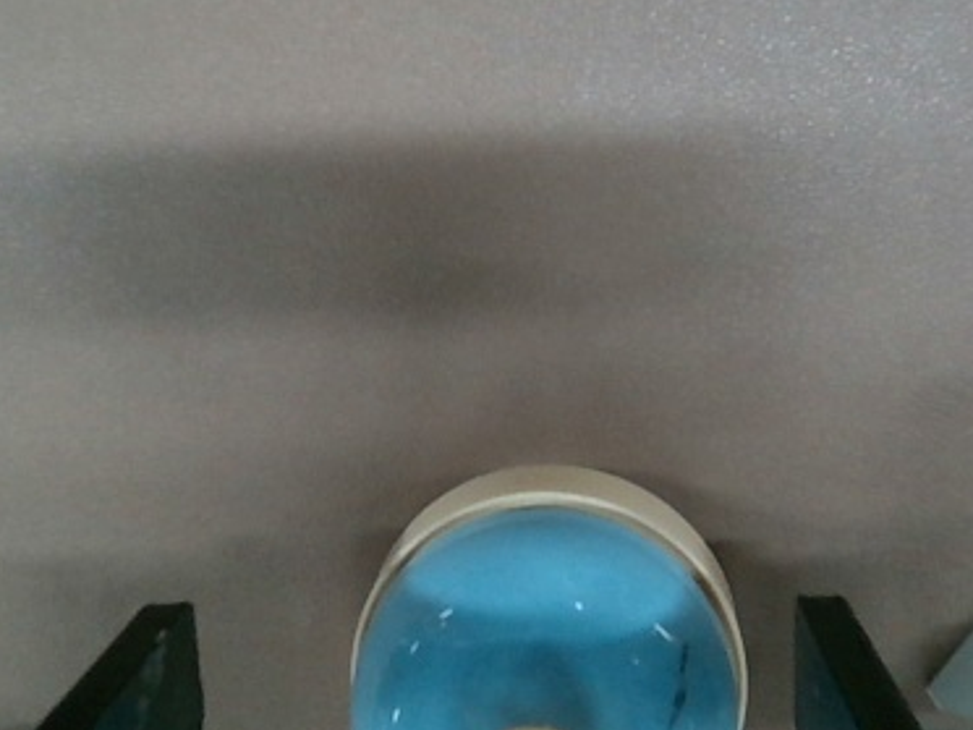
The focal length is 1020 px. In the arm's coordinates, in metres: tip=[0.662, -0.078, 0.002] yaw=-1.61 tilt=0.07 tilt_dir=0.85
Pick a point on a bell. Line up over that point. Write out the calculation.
Bell: pixel (550, 692)
Spot straight below the gripper: (496, 618)
Offset right in the picture ≈ 0.010 m
Offset up in the picture ≈ 0.002 m
Picture right, in the arm's axes = (cos(yaw), sin(yaw)) = (cos(-1.61), sin(-1.61)) = (-0.039, -0.999)
Picture up, in the arm's axes = (-sin(yaw), cos(yaw)) = (0.999, -0.039)
Move = offset right × picture right + offset up × picture up = 0.010 × (-0.039, -0.999) + 0.002 × (0.999, -0.039) = (0.002, -0.010) m
New position = tip + move = (0.662, -0.078) + (0.002, -0.010) = (0.664, -0.088) m
Distance to move = √(0.002² + (-0.010)²) = 0.010 m
Lined up before moving (within 0.02 m)? 0.010 < 0.02, so yes
